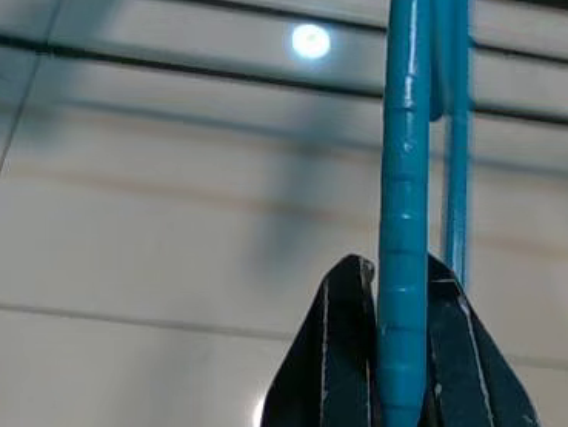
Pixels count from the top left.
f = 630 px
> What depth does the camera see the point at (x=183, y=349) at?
Its depth is about 75.8 centimeters.
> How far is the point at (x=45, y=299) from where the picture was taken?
It's about 76.6 centimeters away.
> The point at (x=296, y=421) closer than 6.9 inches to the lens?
yes
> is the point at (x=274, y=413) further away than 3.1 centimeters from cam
yes
